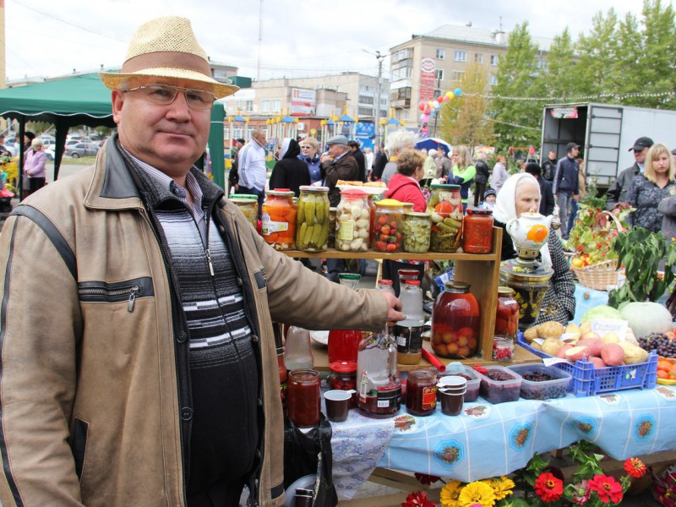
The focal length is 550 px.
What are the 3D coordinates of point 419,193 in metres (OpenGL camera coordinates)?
(0.72, 0.52, -4.82)

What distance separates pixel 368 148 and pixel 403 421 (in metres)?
24.5

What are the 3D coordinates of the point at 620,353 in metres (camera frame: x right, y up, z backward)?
(1.31, -0.47, -2.55)

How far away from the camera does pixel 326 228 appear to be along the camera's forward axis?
2342mm

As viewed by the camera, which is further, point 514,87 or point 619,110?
point 514,87

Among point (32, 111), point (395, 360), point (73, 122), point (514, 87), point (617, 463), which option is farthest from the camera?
point (514, 87)

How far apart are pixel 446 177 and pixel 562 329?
8.63 metres

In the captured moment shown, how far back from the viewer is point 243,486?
166 cm

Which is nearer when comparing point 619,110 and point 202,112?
point 202,112

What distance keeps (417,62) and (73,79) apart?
6419cm

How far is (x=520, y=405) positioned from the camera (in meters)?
2.38

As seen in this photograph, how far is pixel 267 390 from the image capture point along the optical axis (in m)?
1.61

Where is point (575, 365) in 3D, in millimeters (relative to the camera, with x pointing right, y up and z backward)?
(1098, -519, -2541)

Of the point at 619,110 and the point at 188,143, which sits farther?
the point at 619,110

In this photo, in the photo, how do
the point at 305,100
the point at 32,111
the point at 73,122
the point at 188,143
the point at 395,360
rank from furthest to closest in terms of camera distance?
the point at 305,100
the point at 73,122
the point at 32,111
the point at 395,360
the point at 188,143

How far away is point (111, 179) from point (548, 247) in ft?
8.72

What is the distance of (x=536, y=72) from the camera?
1534 inches

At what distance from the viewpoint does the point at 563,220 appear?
434 inches

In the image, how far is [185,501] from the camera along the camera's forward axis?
4.46 ft

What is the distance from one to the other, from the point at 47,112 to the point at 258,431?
6.96 m

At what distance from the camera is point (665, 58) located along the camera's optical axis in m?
27.4

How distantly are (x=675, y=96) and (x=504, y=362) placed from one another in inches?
1192

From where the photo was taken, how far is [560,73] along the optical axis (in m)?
34.8
